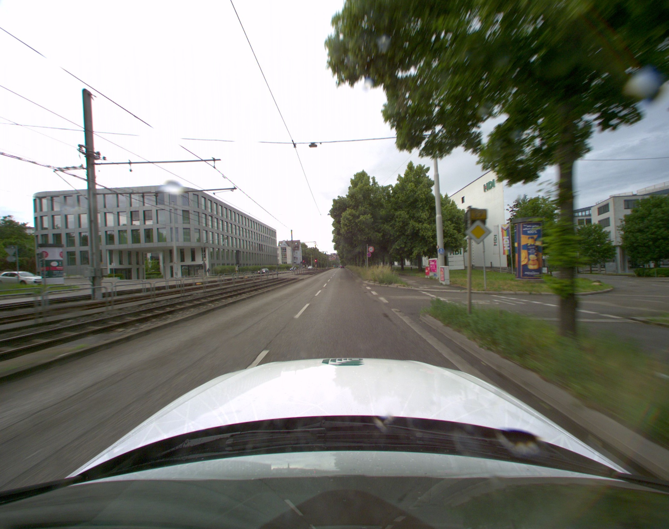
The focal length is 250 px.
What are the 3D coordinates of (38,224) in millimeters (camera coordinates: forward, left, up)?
(49241, 59252, 7401)

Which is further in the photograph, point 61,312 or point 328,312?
point 61,312

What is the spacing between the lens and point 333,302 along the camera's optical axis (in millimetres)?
10488

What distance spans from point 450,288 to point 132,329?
47.6ft

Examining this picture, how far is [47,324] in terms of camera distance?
301 inches

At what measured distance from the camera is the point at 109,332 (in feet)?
22.6

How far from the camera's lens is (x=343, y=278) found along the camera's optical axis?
91.1ft

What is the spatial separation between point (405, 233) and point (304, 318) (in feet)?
78.3

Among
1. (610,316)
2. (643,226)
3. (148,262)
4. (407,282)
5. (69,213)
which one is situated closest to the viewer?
(610,316)

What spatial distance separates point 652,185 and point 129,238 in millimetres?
139986

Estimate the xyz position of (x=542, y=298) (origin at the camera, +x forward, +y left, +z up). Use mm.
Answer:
(10701, -8715, -1520)

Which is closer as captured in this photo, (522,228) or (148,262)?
(522,228)

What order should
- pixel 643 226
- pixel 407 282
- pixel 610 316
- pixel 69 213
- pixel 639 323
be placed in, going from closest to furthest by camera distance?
pixel 639 323 < pixel 610 316 < pixel 407 282 < pixel 643 226 < pixel 69 213

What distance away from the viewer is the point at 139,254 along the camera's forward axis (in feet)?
183

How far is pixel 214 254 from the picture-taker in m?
56.4

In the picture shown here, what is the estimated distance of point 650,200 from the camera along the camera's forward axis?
32.6 m

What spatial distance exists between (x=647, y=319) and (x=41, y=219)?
256 feet

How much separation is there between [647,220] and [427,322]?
44.7 meters

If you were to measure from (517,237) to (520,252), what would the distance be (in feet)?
3.14

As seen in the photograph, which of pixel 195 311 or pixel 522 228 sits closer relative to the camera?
pixel 195 311

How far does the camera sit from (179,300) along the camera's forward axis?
43.3 ft

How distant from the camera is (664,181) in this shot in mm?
74227

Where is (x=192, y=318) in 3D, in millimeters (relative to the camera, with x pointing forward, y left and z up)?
(7760, 4541, -1695)
